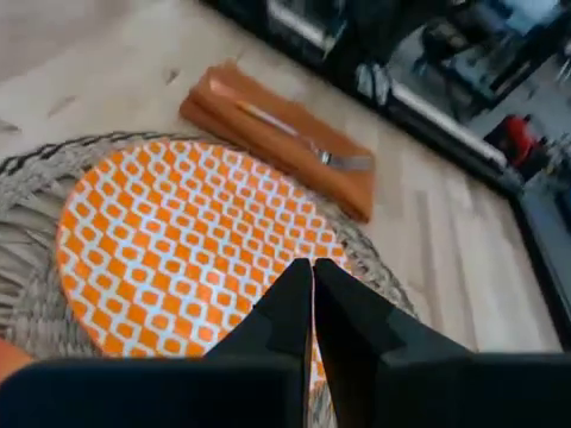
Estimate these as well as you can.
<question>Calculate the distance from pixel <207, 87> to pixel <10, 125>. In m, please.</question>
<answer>Roughly 0.177 m</answer>
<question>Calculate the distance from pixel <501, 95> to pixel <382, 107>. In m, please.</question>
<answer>Roughly 2.422 m</answer>
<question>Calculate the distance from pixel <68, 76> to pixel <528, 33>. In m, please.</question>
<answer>Roughly 2.955 m</answer>
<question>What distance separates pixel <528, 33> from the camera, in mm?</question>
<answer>Roughly 2494 mm</answer>
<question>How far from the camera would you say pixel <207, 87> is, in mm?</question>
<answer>Roughly 385 mm</answer>
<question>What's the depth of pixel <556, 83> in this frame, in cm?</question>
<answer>Roughly 287.9 cm</answer>
